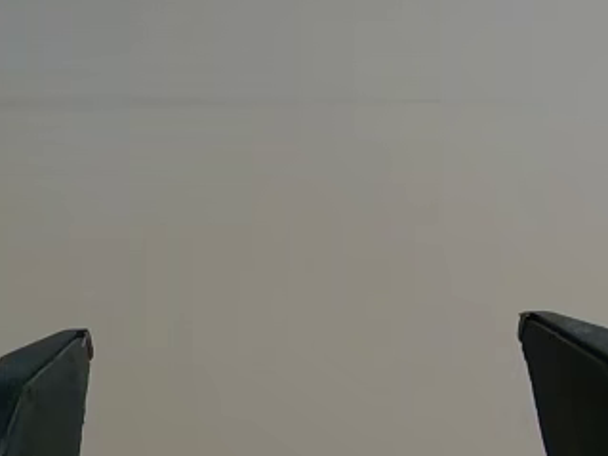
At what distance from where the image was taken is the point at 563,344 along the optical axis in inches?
4.37

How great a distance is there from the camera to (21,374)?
3.82 inches

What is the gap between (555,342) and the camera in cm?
11.3

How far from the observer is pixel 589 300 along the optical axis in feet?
0.897
